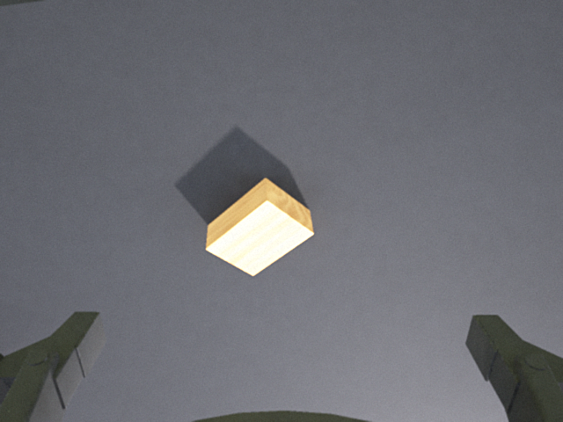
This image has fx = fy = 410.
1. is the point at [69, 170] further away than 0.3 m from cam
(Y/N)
N
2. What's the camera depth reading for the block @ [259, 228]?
about 0.169 m
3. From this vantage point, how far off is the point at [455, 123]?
about 0.158 m
